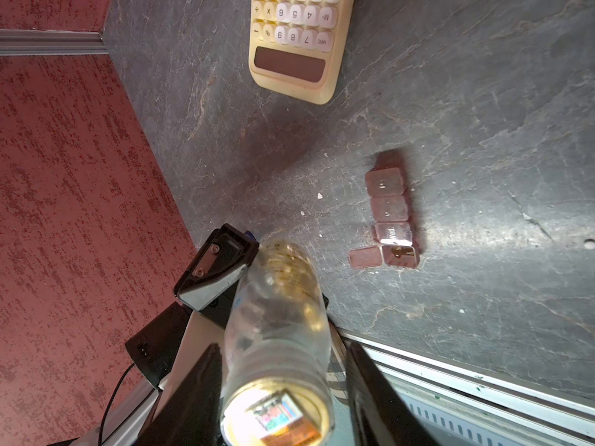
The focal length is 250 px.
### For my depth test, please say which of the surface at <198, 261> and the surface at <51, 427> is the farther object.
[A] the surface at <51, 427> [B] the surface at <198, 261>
[A]

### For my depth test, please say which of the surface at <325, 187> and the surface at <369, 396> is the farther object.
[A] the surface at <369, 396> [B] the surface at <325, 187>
[B]

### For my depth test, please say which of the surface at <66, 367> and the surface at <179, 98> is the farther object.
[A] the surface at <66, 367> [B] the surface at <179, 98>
[A]

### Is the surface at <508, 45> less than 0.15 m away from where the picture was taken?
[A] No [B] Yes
[A]

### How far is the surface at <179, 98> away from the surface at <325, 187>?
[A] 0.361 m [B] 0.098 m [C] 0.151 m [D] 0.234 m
[A]

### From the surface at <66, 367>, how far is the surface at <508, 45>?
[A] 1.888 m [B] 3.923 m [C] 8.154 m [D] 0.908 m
[D]

